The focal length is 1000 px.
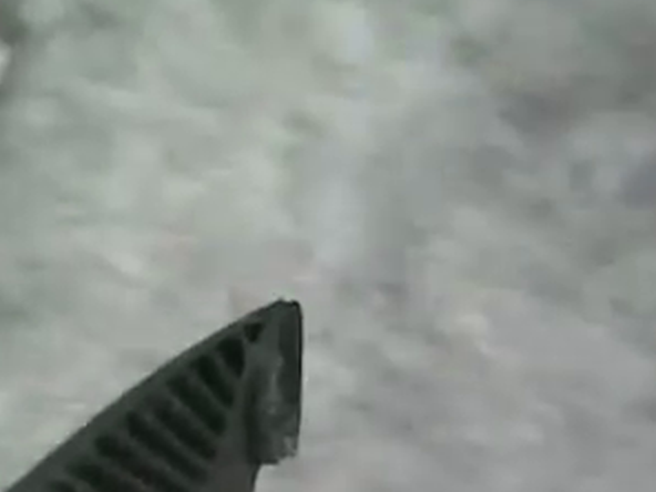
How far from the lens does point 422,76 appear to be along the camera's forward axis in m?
0.149

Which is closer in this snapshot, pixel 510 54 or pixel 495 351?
pixel 510 54

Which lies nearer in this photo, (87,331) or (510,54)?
(510,54)

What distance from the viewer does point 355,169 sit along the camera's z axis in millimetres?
155

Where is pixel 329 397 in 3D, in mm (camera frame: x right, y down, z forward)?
(0, 26, 171)

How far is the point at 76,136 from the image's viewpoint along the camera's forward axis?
0.504 feet

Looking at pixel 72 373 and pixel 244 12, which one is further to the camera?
pixel 72 373

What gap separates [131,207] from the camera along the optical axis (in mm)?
158

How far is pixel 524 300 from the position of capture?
16.3cm

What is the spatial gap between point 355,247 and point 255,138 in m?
0.024

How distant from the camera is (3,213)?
159mm

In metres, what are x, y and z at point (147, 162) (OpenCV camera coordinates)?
(-0.028, -0.013, 0.155)

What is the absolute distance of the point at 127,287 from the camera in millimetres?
164

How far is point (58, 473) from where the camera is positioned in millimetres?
97

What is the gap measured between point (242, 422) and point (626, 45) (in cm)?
8.1

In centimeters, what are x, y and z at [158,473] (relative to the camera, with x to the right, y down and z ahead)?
(-1.6, 2.2, 10.0)

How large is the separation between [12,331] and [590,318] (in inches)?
3.73

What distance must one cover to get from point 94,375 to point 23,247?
2.5cm

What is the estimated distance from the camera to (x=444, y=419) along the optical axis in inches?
6.80

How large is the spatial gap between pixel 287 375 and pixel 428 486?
66 millimetres
